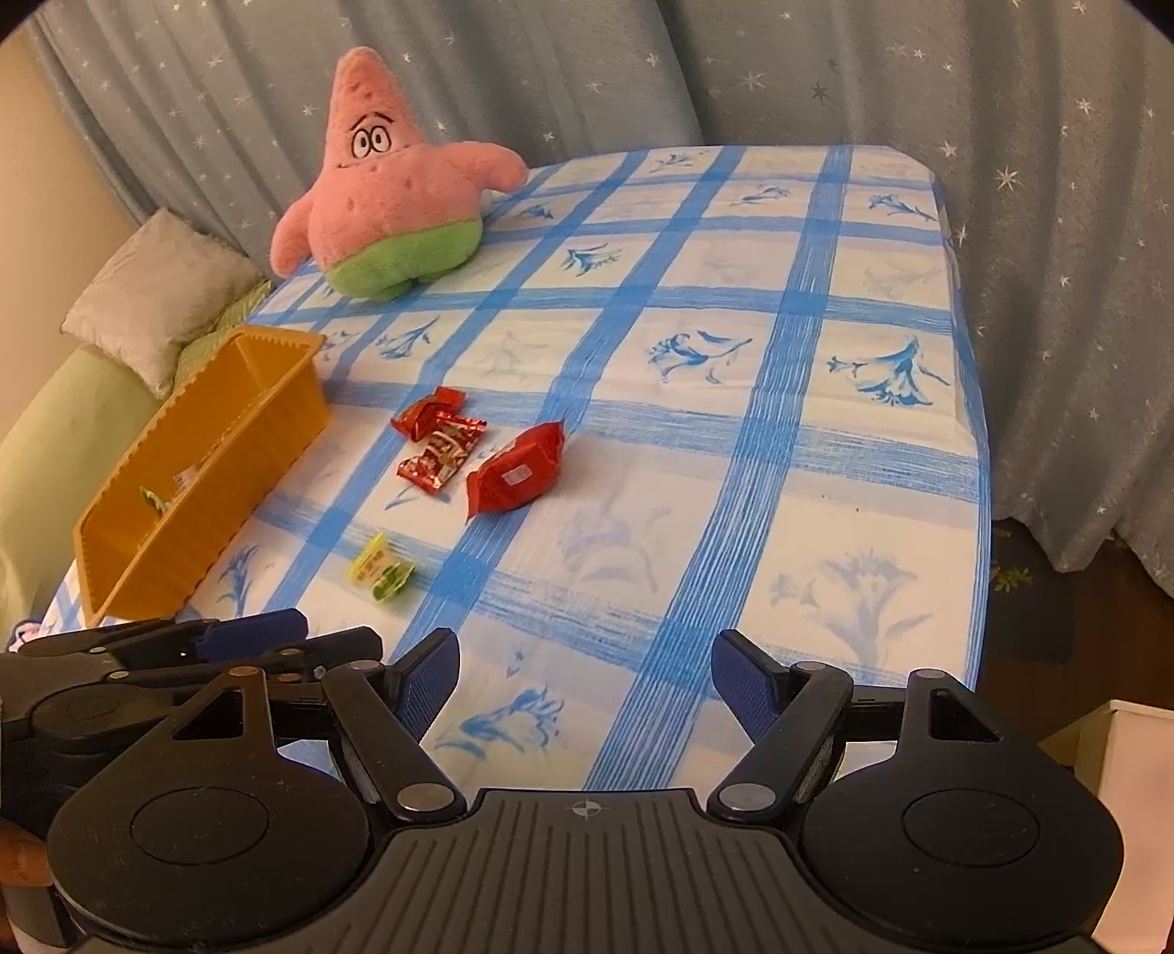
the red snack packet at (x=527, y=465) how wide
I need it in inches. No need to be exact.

1 in or so.

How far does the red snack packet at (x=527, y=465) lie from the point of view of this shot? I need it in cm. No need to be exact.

26 cm from the camera.

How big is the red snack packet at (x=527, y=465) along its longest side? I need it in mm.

Best guess, 60 mm.

